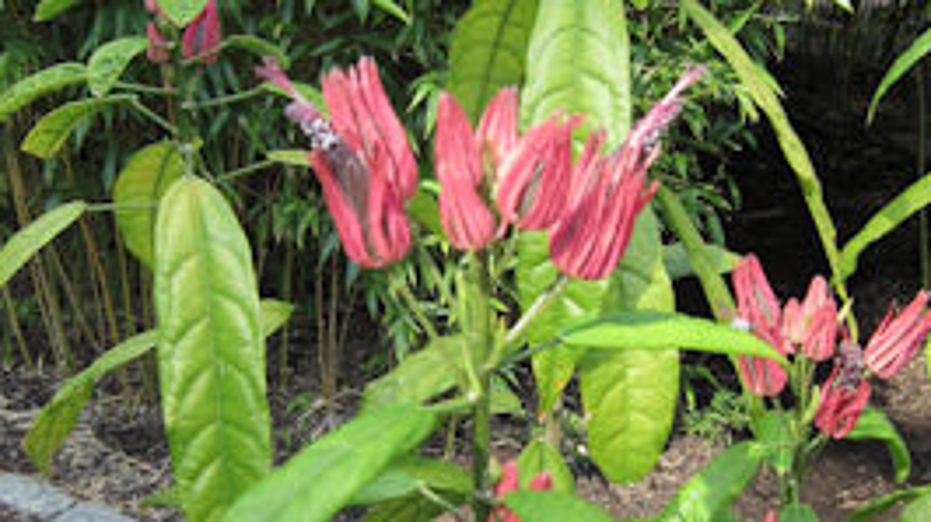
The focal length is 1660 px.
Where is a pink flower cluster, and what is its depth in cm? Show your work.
Pixel: (477, 173)
Opposite edges: (313, 152), (652, 194)
Size in the image = sqrt((652 - 313)^2 + (194 - 152)^2) = 342 px
Actual size: about 11.1 cm
Depth = focal length * actual size / size in the image = 1660 * 11.1 / 342 = 53.9 cm
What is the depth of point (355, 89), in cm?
54.9
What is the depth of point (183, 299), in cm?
65.3
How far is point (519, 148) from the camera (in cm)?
52.8
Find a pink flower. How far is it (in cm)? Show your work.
Pixel: (358, 159)
Opposite edges: (330, 71), (393, 264)
Size in the image = sqrt((393 - 330)^2 + (264 - 71)^2) = 203 px
Actual size: about 6.6 cm
Depth = focal length * actual size / size in the image = 1660 * 6.6 / 203 = 54.0 cm
